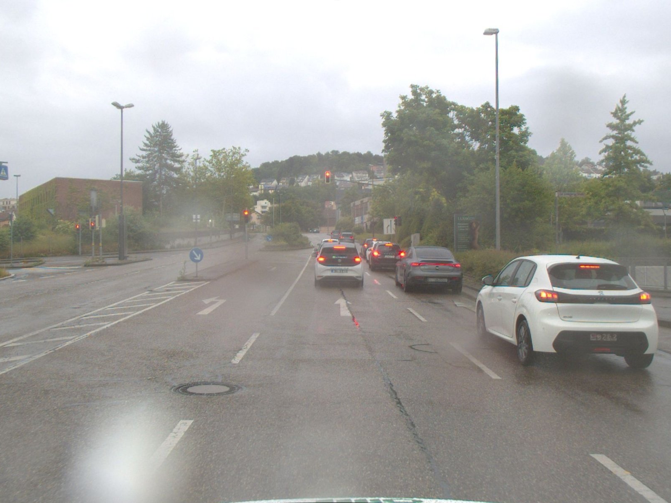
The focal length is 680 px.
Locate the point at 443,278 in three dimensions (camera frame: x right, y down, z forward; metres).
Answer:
(3.50, 0.84, 21.90)

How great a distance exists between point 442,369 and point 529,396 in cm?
162

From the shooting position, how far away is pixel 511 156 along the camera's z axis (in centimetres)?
3740

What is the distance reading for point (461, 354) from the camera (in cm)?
994

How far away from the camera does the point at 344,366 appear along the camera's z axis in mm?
8776

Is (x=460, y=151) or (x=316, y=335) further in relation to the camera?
(x=460, y=151)

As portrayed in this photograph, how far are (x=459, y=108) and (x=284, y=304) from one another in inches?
1047

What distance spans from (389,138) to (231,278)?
49.9ft

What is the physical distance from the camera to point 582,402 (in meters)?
8.30

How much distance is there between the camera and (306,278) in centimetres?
2938

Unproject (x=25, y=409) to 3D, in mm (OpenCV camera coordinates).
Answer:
(-2896, 1410, 6332)

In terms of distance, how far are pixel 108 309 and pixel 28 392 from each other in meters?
9.25

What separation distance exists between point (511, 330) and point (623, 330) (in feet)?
7.71

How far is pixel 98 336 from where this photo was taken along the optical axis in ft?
36.9

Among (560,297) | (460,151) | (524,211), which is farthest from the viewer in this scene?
(460,151)

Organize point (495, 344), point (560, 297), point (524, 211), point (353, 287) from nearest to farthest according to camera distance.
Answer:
1. point (560, 297)
2. point (495, 344)
3. point (353, 287)
4. point (524, 211)

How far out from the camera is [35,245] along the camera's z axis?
64.7m

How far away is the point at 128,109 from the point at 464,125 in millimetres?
22592

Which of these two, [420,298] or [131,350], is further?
[420,298]

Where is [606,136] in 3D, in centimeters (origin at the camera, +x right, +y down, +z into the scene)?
(1797, -732, 4495)

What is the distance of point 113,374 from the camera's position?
26.5 feet

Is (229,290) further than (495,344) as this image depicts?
Yes

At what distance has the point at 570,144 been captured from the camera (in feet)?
251
